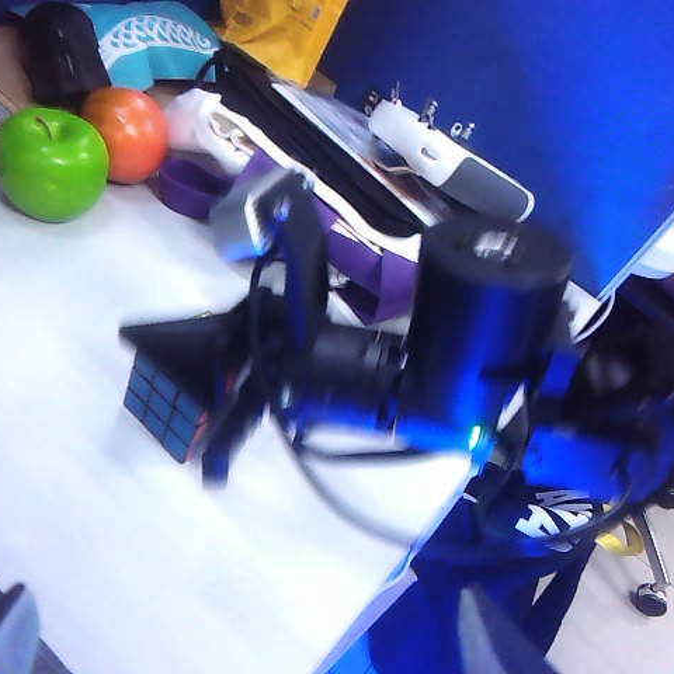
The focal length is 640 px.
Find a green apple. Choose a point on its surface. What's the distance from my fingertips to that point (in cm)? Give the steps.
Where the fingertips would meet: at (244, 594), depth ≈ 9.5 cm
Green apple: at (49, 155), depth ≈ 45.1 cm
Forward = object depth − fingertip depth = 45.1 − 9.5 = 35.6 cm
Right of the fingertips ≈ -17.2 cm
Down from the fingertips ≈ -16.7 cm
Straight-line distance = √(forward² + right² + down²) = √(35.6² + (-17.2)² + (-16.7)²) = 42.9 cm
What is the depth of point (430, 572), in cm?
98.8
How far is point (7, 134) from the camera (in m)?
0.454
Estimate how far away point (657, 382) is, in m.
0.270
